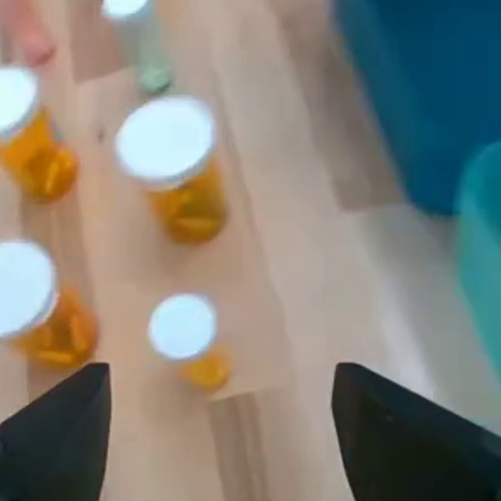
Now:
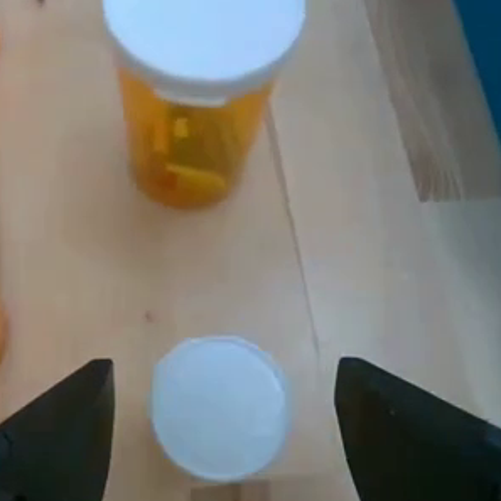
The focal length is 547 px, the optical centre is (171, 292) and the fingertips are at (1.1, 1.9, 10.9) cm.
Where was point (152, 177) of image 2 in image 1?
[174, 229]
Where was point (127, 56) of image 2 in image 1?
[131, 171]
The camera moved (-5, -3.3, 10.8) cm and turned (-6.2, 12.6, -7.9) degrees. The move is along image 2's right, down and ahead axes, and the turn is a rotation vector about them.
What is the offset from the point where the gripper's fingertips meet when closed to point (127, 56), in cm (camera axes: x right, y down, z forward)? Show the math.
Match in image 1: (131, 171)
Lens distortion: small
Without the rotation = (131, 171) rotated by (6.2, -12.6, 7.9) degrees = (26, 88)
Shift in x = 26 - 127 = -101 px
Pixels from centre = 26 - 171 = -145 px
Depth = (focal length * move right - pixels from centre * move ahead) / shift = (547 * (-5) - (-145) * 10.8) / (-101) = (-2735 - (-1566)) / (-101) = -1169 / (-101) = 11.6 cm
Right of the camera = (x - centre x) * depth / focal length = (127 - 171) * 11.6 / 547 = -0.9 cm
Down from the camera = (y - centre y) * depth / focal length = (56 - 292) * 11.6 / 547 = -5.0 cm
Offset = (right, down, depth) - fingertips = (-0.9, -5.0, 11.6) - (1.1, 1.9, 10.9) = (-2.0, -6.9, 0.7) cm
Between the fingers? no
